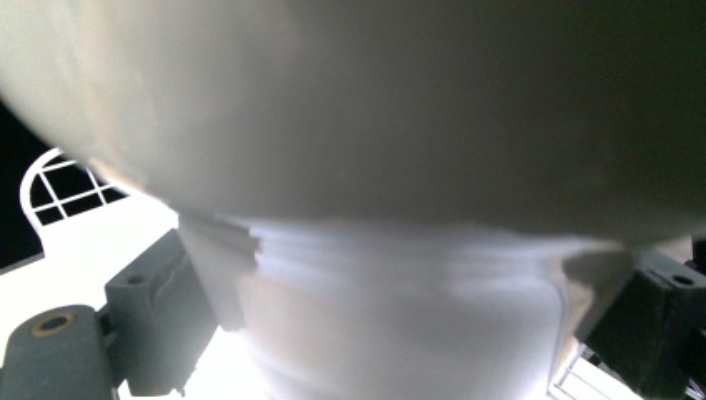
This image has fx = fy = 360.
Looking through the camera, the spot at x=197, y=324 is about 7.7 centimetres away.
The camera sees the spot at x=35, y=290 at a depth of 46.8 centimetres.
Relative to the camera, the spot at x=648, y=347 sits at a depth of 6.6 centimetres.
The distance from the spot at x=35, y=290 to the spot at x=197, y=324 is 55.2 centimetres.
